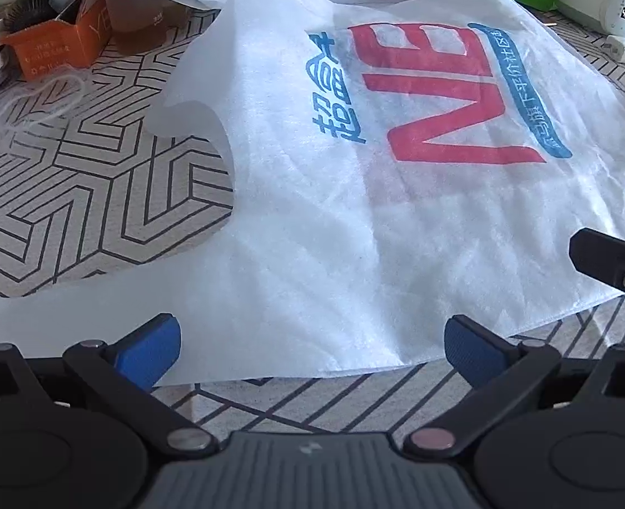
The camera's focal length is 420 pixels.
The spot at (551, 27): more than 91 cm from the lens or not? Write 1 for yes and 0 for no. Answer: 0
How far is the patterned table near (44, 189) from me, looking through this camera, in centimetres? Round it. Answer: 25 cm.
